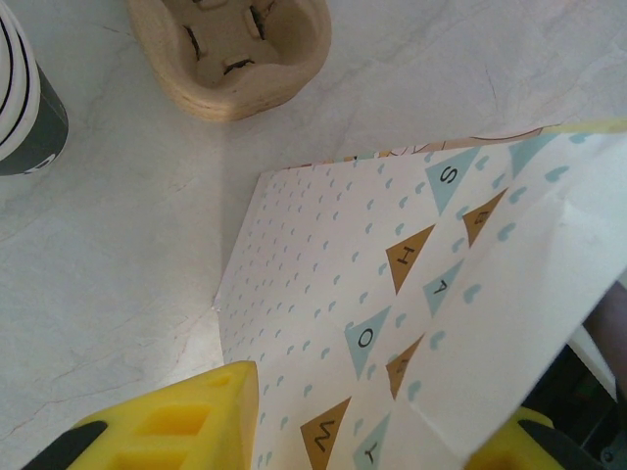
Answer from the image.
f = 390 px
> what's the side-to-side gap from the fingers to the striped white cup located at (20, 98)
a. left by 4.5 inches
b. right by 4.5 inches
a
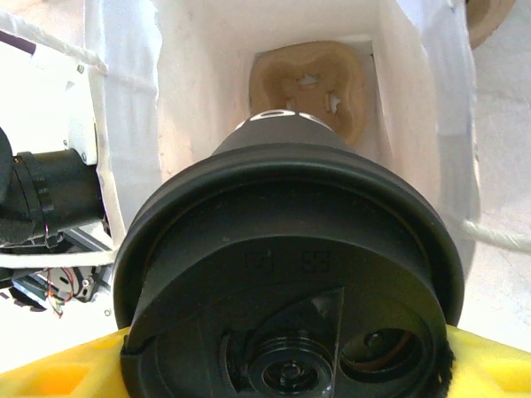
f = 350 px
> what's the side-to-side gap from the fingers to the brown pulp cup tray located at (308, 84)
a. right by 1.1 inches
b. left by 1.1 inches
a
